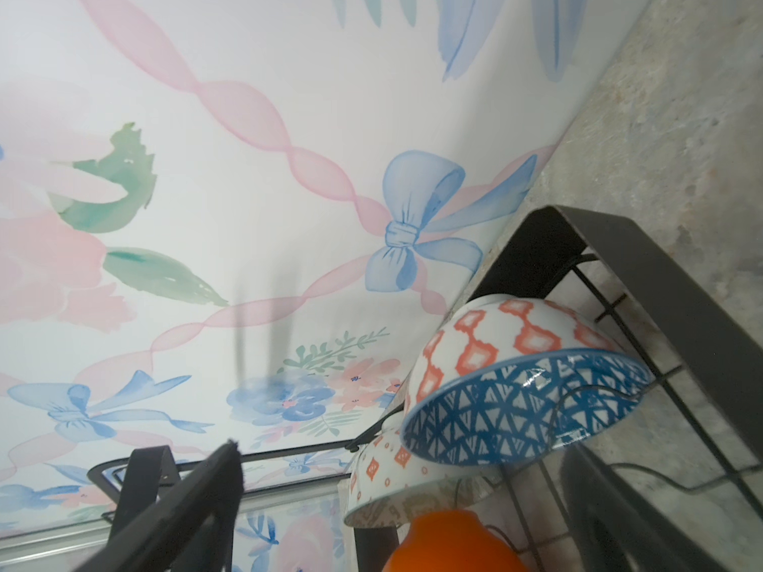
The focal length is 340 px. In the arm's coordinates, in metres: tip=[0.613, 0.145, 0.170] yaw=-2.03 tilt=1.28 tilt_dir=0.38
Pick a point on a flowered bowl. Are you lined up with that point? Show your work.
Flowered bowl: pixel (513, 352)
Going straight down, the gripper lands at: (708, 422)
Gap right in the image ≈ -0.008 m
Gap up in the image ≈ 0.028 m
Image right, in the arm's axes = (cos(yaw), sin(yaw)) = (cos(-2.03), sin(-2.03)) = (-0.443, -0.896)
Image up, in the arm's axes = (-sin(yaw), cos(yaw)) = (0.896, -0.443)
Move = gap right · image right + gap up · image up = -0.008 · (-0.443, -0.896) + 0.028 · (0.896, -0.443) = (0.029, -0.005) m
New position = tip + move = (0.613, 0.145) + (0.029, -0.005) = (0.642, 0.140) m
Length of the move = √(0.029² + (-0.005)²) = 0.029 m
Lined up (within 0.02 m)? 0.029 ≥ 0.02, so no
